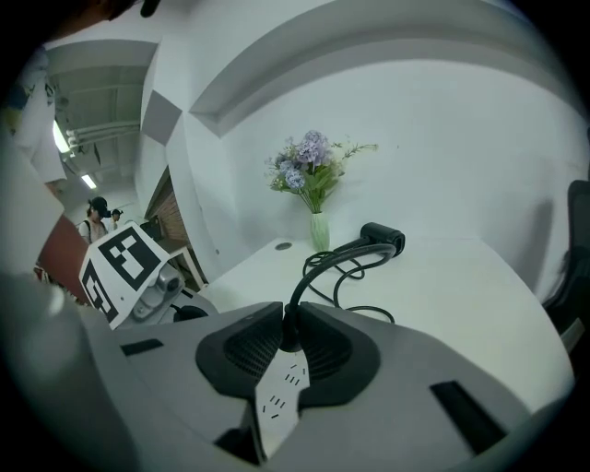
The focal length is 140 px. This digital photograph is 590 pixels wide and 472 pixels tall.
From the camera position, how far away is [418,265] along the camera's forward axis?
0.887 feet

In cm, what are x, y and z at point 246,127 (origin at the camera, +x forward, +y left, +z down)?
(53.4, 22.4, -48.5)

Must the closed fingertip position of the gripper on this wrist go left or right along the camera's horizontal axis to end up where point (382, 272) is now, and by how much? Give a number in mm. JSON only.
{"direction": "right", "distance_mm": 211}

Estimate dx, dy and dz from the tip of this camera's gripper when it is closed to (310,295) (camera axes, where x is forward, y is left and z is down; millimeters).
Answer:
(168, -38, 78)

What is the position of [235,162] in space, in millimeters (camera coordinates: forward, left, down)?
(638, 305, -359)

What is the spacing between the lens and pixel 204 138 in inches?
22.27

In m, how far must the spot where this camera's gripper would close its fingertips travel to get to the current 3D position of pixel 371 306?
0.190

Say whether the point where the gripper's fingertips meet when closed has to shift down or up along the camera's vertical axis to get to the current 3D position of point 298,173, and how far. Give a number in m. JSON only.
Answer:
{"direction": "up", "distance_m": 0.181}

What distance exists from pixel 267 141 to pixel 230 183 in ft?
1.071

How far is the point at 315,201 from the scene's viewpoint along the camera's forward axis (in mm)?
386

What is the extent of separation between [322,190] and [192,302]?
0.374 meters

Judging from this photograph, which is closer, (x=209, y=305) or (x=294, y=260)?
(x=209, y=305)

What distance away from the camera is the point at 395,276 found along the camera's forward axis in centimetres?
26.4

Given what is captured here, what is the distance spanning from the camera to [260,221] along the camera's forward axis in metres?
0.689

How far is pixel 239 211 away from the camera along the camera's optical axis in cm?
74.4

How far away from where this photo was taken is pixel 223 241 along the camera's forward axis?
0.689m

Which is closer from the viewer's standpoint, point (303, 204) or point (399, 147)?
point (399, 147)

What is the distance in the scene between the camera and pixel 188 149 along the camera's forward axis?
20.27 inches

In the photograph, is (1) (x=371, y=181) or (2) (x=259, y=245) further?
(2) (x=259, y=245)

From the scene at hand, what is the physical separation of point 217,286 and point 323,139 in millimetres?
470

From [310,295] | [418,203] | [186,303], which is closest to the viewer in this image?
[186,303]

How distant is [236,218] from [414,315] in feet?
2.672

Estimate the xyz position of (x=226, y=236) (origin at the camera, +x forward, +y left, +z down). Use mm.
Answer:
(701, 369, 20)

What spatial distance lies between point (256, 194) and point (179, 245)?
1.154 meters

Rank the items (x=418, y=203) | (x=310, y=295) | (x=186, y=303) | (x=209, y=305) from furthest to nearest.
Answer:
(x=418, y=203), (x=310, y=295), (x=209, y=305), (x=186, y=303)

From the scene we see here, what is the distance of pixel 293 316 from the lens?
10.4cm

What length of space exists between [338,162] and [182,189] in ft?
2.750
